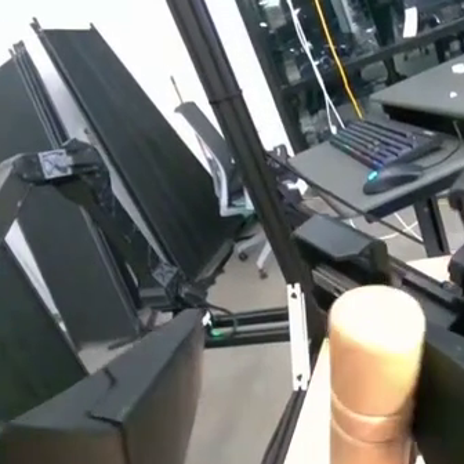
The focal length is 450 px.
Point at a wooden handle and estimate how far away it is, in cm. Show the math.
Location: (376, 319)
Opposite edges: (332, 391), (413, 391)
Span in the image = 413 − 332 = 81 px
Actual span ≈ 1.5 cm
Depth = focal length × actual span / span in the image = 450 × 1.5 / 81 = 8.3 cm
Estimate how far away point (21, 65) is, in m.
2.23
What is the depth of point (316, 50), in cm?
331.1
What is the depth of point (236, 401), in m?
2.00
